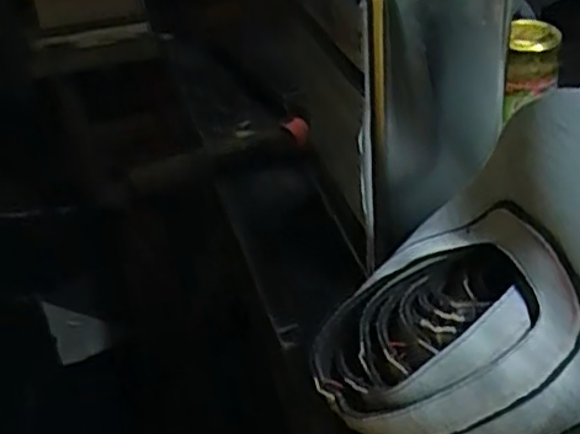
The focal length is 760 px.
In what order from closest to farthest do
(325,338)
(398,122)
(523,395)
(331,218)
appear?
(523,395)
(325,338)
(398,122)
(331,218)

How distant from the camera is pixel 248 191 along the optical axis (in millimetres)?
713

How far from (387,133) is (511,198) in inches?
4.26

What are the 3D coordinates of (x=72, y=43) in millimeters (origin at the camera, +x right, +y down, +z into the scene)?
(-525, -421, 1883)

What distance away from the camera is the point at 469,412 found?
15.36 inches

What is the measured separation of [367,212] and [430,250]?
3.35 inches

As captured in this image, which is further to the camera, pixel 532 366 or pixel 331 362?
pixel 331 362

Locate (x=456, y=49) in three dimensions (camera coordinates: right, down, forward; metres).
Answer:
(0.108, -0.109, 0.482)

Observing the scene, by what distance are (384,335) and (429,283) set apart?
4.4cm

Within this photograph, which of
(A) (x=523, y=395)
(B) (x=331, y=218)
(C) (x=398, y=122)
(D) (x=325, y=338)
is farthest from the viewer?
(B) (x=331, y=218)

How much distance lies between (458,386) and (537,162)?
5.05 inches

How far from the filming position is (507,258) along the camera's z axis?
437mm

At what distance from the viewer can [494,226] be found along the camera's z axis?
43.5 cm

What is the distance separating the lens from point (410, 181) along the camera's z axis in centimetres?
54.2

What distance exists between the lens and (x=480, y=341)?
39.7 cm

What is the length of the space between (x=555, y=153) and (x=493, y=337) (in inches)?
4.10

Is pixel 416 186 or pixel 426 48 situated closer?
pixel 426 48

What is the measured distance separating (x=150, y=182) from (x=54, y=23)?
1342 mm

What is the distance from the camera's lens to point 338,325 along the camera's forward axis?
43.7cm

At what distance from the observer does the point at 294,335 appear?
1.789 feet

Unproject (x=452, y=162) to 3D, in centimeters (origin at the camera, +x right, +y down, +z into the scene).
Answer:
(11.7, -3.9, 53.6)

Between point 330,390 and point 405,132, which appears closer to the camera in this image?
point 330,390

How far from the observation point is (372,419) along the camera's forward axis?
40.0 cm
